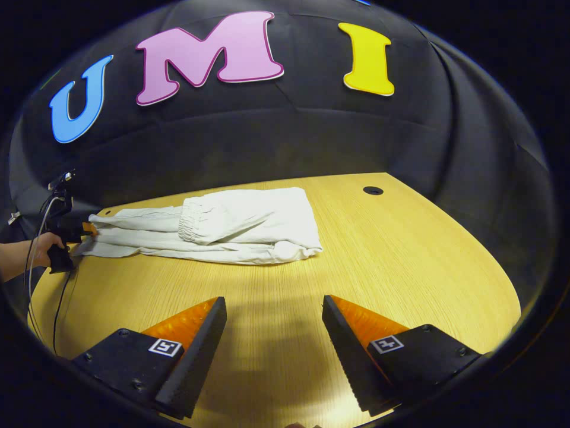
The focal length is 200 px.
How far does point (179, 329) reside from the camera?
0.08 meters

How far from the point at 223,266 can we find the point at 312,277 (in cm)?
14.6

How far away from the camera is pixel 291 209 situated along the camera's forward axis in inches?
14.28

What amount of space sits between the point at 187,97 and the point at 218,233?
1.258 feet

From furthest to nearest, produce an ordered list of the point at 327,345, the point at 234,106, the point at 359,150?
the point at 359,150 → the point at 234,106 → the point at 327,345

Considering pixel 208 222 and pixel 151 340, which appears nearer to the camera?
pixel 151 340

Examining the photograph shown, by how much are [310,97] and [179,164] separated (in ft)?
1.35

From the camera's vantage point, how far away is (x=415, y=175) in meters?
0.55

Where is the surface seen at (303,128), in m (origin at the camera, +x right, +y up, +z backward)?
(0.051, 0.252, -0.450)

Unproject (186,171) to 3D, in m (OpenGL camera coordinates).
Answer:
(-0.282, 0.141, -0.483)

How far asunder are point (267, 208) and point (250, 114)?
0.27m

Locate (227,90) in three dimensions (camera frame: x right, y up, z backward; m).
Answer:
(-0.130, 0.336, -0.348)

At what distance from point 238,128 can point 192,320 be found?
0.46 meters

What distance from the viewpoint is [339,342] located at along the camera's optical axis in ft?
0.30

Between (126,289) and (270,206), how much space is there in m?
0.34

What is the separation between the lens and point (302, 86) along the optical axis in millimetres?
369

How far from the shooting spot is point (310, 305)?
0.21 metres

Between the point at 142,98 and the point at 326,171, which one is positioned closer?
the point at 142,98

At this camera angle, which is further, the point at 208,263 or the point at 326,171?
the point at 326,171

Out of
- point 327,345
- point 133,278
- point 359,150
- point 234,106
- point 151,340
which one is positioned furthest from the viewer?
point 359,150

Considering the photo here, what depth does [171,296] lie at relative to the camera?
9.04 inches

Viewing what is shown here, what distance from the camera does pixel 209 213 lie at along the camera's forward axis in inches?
14.12

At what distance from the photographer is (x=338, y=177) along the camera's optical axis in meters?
0.55
